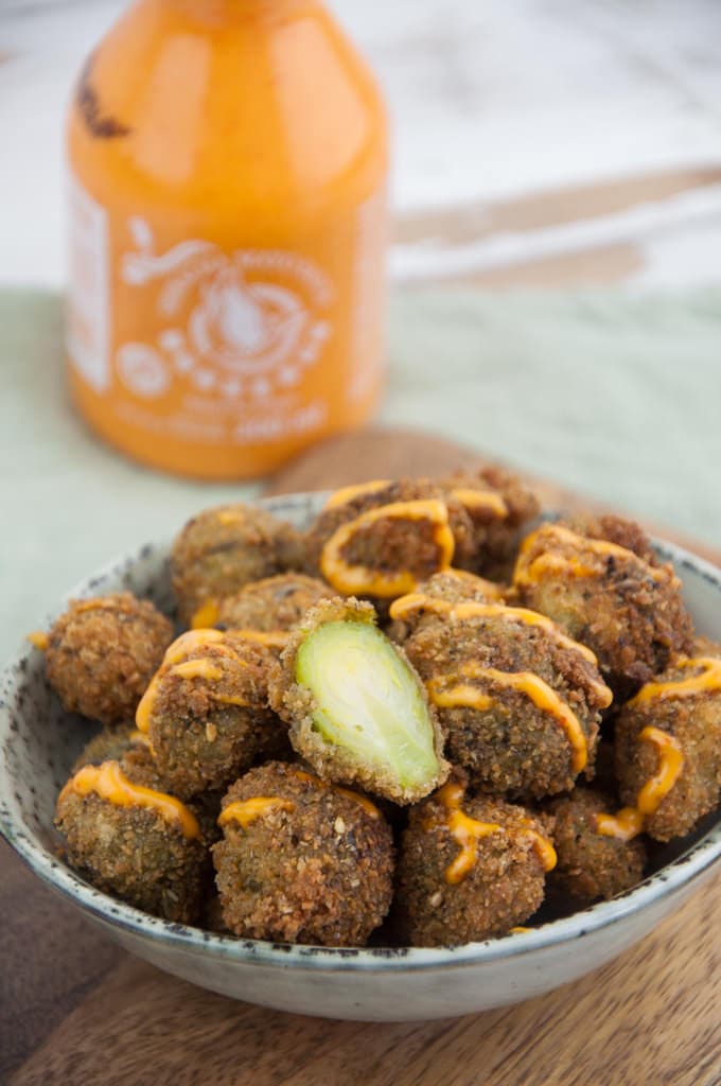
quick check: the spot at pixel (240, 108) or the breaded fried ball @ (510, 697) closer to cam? The breaded fried ball @ (510, 697)
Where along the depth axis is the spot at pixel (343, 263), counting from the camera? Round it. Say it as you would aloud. Fifty-six centimetres
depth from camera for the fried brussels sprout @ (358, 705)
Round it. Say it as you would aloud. Thirty-seven centimetres
